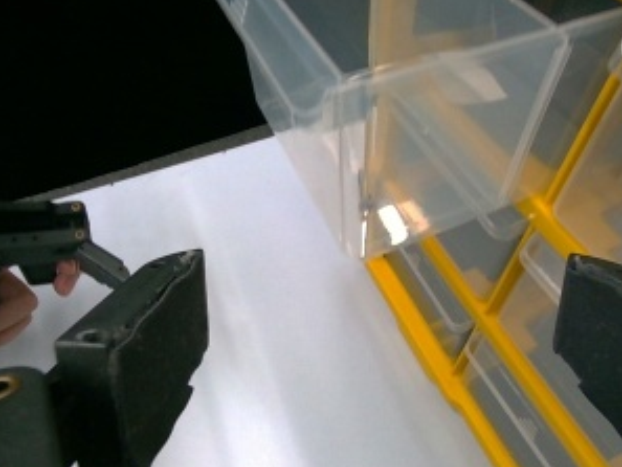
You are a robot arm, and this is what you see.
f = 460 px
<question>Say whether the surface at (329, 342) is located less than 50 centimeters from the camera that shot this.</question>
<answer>yes</answer>
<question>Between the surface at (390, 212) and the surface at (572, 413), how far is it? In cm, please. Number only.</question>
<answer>15.9</answer>
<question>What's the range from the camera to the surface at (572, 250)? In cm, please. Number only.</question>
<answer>17.4</answer>
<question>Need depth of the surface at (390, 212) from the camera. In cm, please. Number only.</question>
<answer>15.1</answer>
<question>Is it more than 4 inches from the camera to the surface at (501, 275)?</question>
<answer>yes</answer>
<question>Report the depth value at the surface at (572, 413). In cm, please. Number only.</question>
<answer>22.0</answer>
